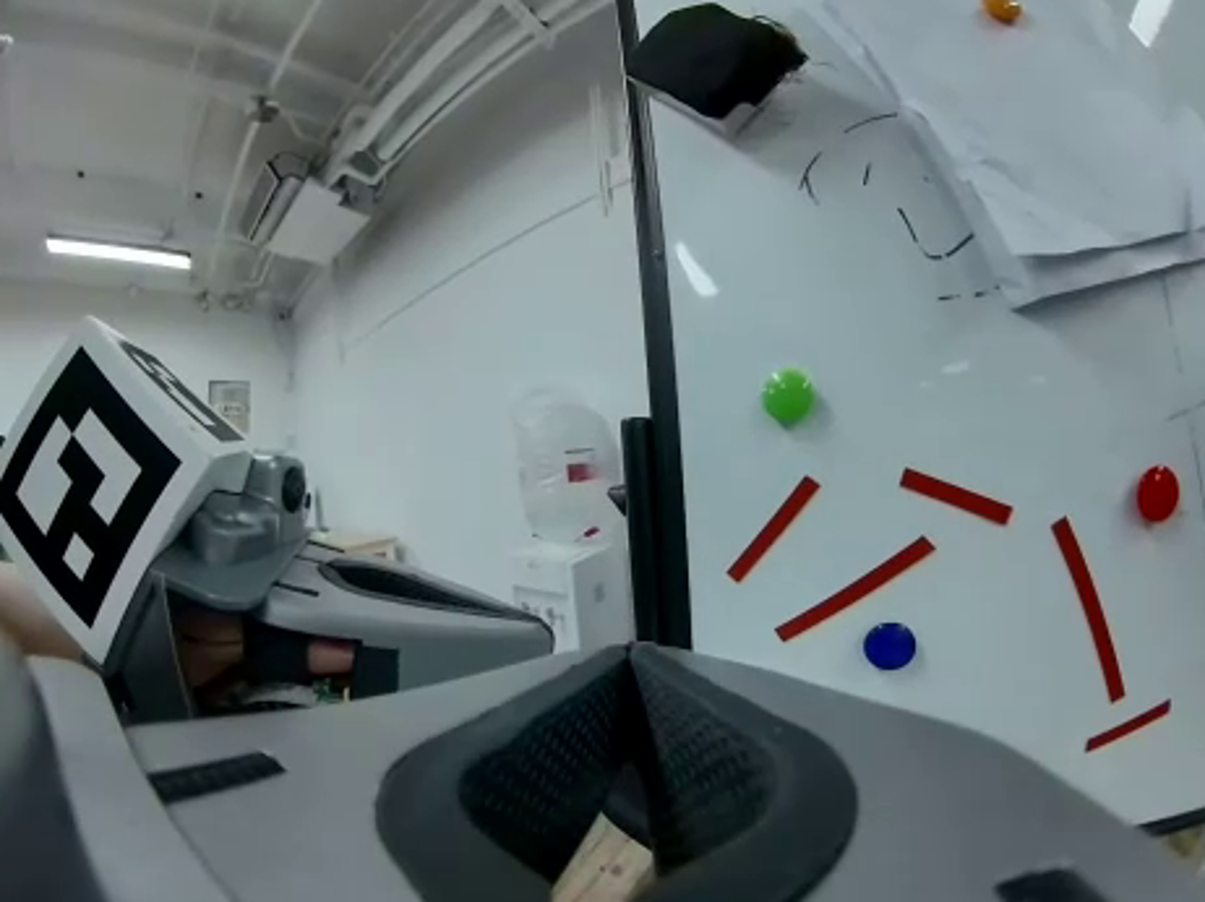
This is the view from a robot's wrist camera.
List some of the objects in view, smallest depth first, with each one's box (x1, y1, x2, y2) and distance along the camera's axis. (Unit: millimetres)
1. red strip: [777, 537, 934, 641]; 185 mm
2. blue round magnet: [863, 623, 918, 670]; 185 mm
3. red strip: [900, 469, 1012, 524]; 185 mm
4. green round magnet: [762, 368, 816, 428]; 211 mm
5. white box: [511, 540, 634, 652]; 1154 mm
6. white box: [266, 180, 370, 266]; 2182 mm

